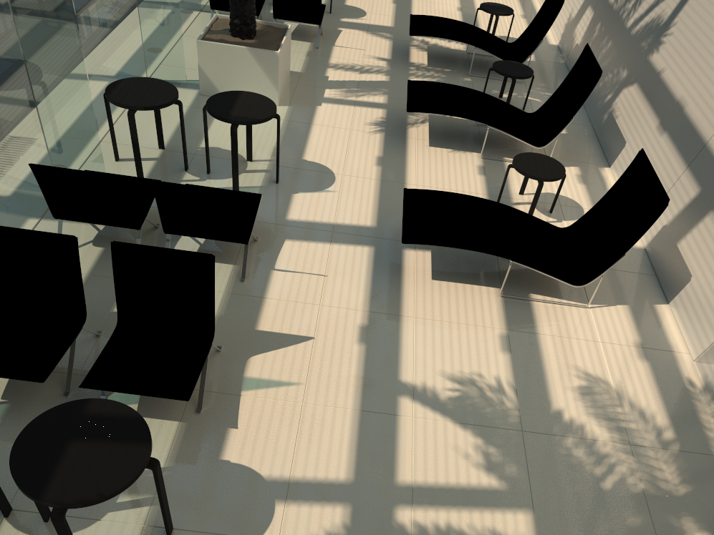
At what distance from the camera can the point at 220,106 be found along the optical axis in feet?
21.1

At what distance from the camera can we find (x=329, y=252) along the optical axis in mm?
6040

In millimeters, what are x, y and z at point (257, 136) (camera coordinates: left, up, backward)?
(1165, 1495, -7711)

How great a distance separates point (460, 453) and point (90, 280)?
3.39 m

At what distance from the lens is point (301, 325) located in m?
5.17

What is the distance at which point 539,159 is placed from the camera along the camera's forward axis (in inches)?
272

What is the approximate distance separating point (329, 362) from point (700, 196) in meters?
3.97

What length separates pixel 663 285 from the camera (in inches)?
243

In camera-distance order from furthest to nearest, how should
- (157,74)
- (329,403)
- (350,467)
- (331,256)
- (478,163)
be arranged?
(157,74) → (478,163) → (331,256) → (329,403) → (350,467)

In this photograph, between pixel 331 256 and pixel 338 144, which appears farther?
pixel 338 144

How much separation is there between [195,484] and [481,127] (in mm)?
6342

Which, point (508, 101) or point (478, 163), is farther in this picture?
point (508, 101)

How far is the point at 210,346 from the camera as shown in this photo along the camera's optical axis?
4471 millimetres

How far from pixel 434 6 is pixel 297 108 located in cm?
540

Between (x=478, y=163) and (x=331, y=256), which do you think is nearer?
(x=331, y=256)

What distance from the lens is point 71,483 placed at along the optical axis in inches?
115

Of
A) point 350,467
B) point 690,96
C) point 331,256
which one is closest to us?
point 350,467

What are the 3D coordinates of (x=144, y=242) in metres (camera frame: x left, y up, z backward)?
(1.94, 0.22, -5.83)

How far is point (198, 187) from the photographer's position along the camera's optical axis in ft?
16.5

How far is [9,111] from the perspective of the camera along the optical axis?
17.6 feet

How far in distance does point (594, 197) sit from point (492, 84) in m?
3.14

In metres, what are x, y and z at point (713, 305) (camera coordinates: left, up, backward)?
(-3.06, -0.33, -5.39)

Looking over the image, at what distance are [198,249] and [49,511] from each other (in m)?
2.84
